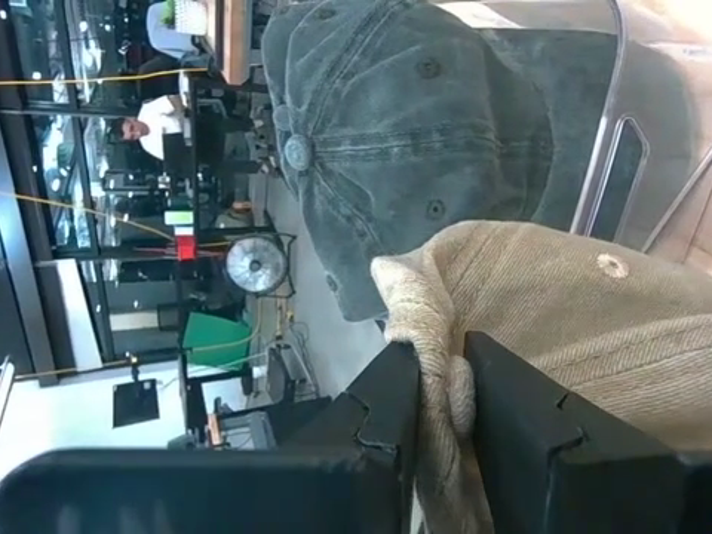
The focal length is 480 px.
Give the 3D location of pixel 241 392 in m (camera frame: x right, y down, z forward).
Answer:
(-0.972, 1.071, 4.195)

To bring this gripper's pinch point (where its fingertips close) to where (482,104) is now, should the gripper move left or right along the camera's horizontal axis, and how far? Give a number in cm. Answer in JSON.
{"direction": "right", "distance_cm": 3.8}

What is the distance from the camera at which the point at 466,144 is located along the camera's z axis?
0.21 meters

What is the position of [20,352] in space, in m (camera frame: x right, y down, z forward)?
(-2.722, 0.696, 4.137)

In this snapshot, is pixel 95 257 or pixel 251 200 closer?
pixel 95 257

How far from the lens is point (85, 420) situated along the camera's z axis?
379.7cm

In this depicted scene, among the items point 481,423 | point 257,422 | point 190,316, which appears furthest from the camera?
point 190,316

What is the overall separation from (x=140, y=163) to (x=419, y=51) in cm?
416.6

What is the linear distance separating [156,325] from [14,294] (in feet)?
3.46

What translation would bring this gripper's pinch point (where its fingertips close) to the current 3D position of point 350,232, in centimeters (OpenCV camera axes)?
(-2.2, -3.7, 13.3)

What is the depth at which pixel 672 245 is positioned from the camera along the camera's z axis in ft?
0.83

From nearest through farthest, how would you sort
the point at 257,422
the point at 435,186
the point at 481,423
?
the point at 481,423 → the point at 435,186 → the point at 257,422

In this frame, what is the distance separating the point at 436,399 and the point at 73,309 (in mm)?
4754

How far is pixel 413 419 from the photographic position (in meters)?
0.07

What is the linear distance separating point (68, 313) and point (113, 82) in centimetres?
191.6

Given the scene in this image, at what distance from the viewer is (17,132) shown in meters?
3.75

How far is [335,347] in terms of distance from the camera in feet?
10.68

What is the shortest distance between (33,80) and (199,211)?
141.9cm

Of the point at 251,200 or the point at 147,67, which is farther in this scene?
the point at 251,200

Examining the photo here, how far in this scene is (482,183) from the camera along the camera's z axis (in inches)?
8.68

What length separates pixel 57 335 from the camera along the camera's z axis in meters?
4.22

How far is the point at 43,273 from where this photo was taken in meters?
4.07

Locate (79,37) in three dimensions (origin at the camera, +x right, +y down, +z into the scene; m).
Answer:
(-1.940, -1.617, 3.563)

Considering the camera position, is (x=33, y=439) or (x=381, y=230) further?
(x=33, y=439)

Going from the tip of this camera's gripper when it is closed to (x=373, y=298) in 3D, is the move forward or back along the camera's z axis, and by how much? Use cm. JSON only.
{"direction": "forward", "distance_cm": 13.7}

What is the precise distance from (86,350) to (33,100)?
6.654 ft

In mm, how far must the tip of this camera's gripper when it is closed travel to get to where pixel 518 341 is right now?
24
